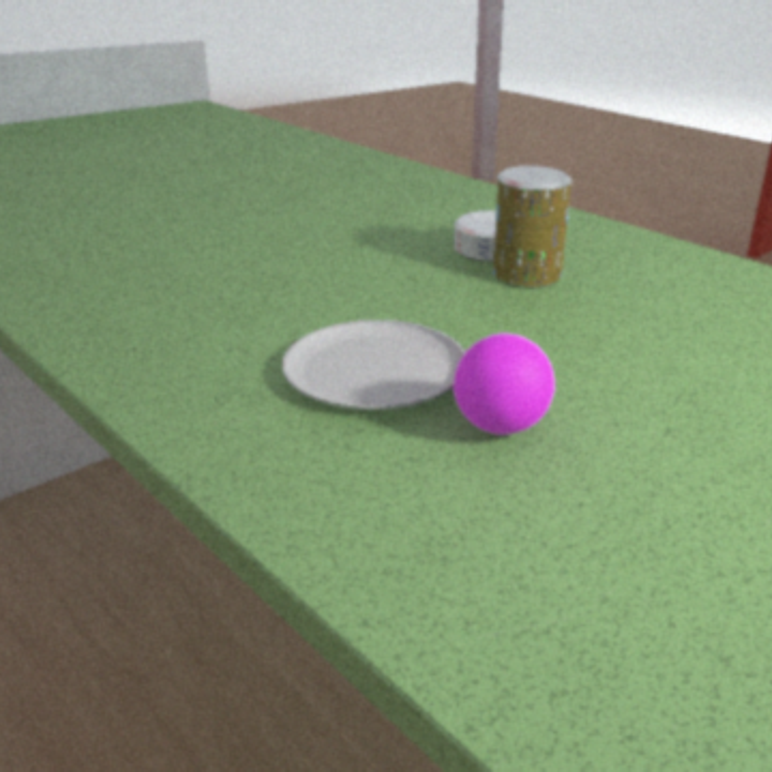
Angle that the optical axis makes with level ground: 30 degrees
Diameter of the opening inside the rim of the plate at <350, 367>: 15 cm
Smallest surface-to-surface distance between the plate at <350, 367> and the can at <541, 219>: 15 cm
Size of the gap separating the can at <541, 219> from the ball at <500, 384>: 23 cm
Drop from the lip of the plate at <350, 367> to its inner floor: 1 cm
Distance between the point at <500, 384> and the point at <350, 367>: 17 cm
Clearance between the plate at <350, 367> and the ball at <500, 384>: 2 cm
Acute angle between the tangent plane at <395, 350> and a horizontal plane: 0 degrees
